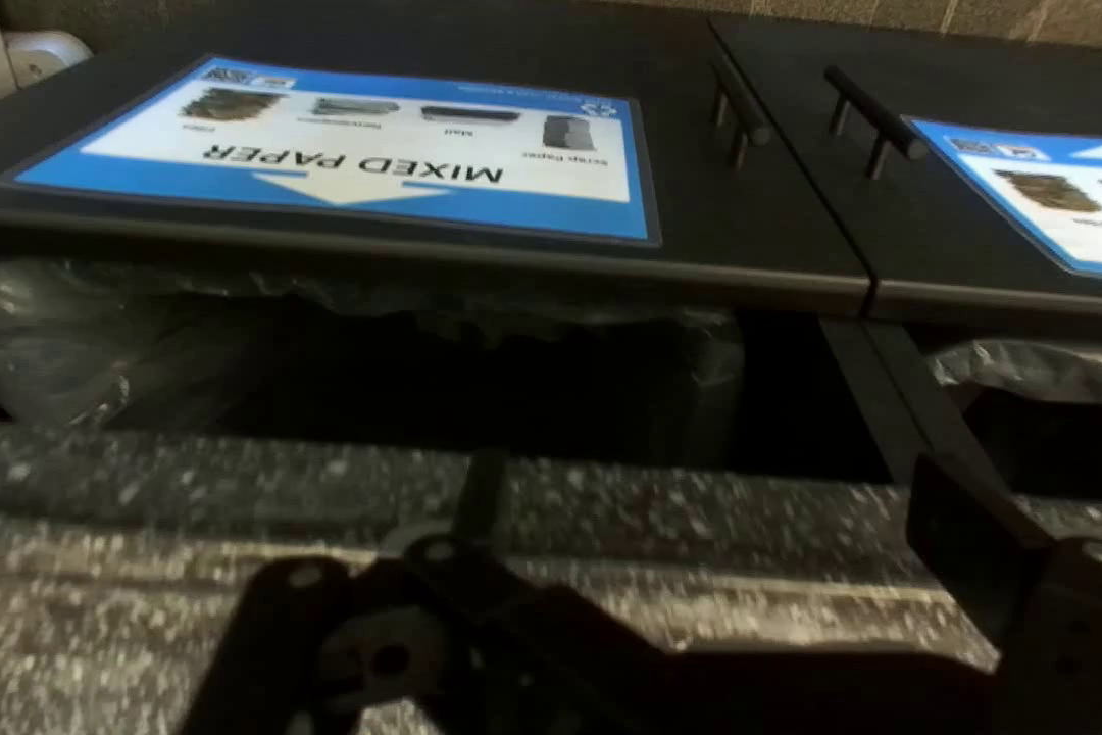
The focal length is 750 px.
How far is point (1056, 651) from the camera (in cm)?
8.7
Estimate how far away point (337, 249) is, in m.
0.315
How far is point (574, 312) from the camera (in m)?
0.346
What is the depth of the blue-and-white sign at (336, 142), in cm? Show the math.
Physical size ~ 28.4 cm
Endpoints: (113, 121), (644, 172)
Apparent size = sqrt((644 - 113)**2 + (172 - 121)**2) = 533 px
Depth = focal length * physical size / apparent size = 750 * 28.4 / 533 = 40.0 cm
